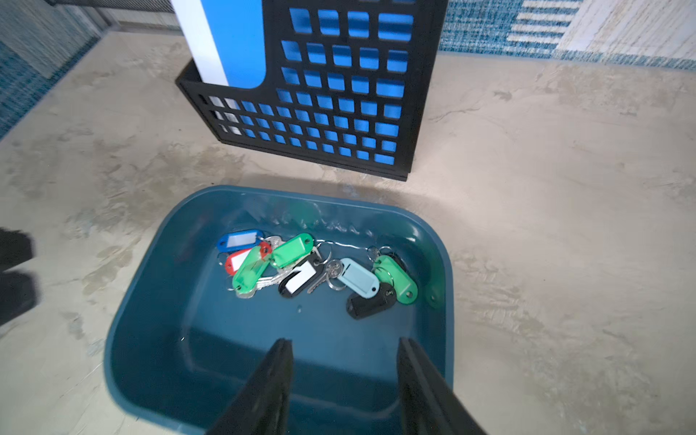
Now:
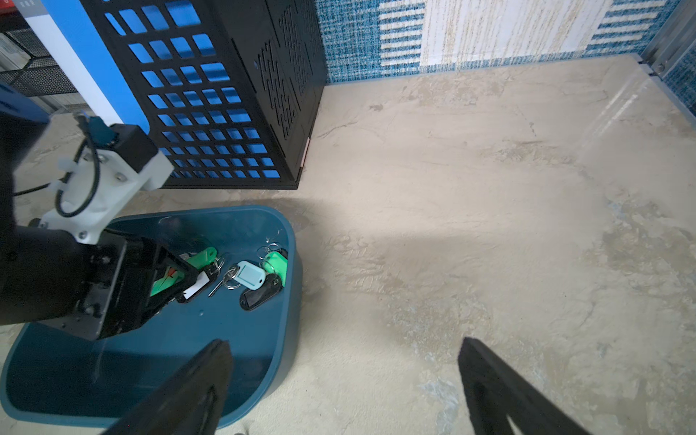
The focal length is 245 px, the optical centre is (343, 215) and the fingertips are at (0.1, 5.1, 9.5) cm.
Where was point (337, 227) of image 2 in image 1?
[458, 240]
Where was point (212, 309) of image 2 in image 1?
[314, 308]
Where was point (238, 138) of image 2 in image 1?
[371, 114]
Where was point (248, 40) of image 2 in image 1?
out of view
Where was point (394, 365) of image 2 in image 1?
[535, 425]
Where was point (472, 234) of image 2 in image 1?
[633, 285]
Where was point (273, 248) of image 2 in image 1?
[384, 251]
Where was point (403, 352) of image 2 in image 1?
[545, 411]
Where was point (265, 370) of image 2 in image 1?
[385, 400]
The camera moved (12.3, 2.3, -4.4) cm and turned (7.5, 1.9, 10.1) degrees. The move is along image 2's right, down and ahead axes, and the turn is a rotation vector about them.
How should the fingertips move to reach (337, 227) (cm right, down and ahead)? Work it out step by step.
Same point in image 1: (458, 240)
Lens distortion: small
Without the rotation = (458, 240) rotated by (-7.5, -1.9, -10.1) degrees = (455, 252)
Disparity in x = 455 - 337 = 118 px
Pixels from centre = 455 - 343 = 112 px
Depth = (focal length · move right - pixels from centre · move ahead) / disparity = (245 · 12.3 - 112 · (-4.4)) / 118 = (3013.5 - (-492.8)) / 118 = 3506.3 / 118 = 29.7 cm
Right of the camera = (x - centre x) · depth / focal length = (337 - 343) · 29.7 / 245 = -0.7 cm
Down from the camera = (y - centre y) · depth / focal length = (227 - 215) · 29.7 / 245 = 1.5 cm
Offset = (right, down, depth) - fingertips = (-0.7, 1.5, 29.7) - (0.1, 5.1, 9.5) = (-0.8, -3.6, 20.2) cm
Would closing now pinch that exact spot? no
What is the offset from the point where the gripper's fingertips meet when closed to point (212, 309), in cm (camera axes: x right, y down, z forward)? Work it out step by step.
Same point in image 1: (314, 308)
Lens distortion: small
Without the rotation = (314, 308) rotated by (-7.5, -1.9, -10.1) degrees = (325, 352)
Disparity in x = 325 - 212 = 113 px
Pixels from centre = 325 - 343 = -18 px
Depth = (focal length · move right - pixels from centre · move ahead) / disparity = (245 · 12.3 - (-18) · (-4.4)) / 113 = (3013.5 - 79.2) / 113 = 2934.3 / 113 = 26.0 cm
Right of the camera ≈ -14.0 cm
Down from the camera ≈ 9.3 cm
Offset = (right, down, depth) - fingertips = (-14.0, 9.3, 26.0) - (0.1, 5.1, 9.5) = (-14.1, 4.2, 16.5) cm
Would closing now pinch that exact spot? no
